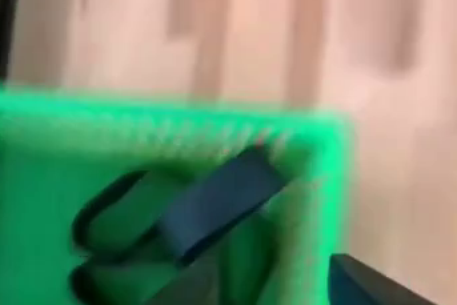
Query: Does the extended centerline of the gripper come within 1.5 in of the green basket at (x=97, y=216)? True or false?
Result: False.
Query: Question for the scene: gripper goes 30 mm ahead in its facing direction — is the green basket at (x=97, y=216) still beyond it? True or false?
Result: True.
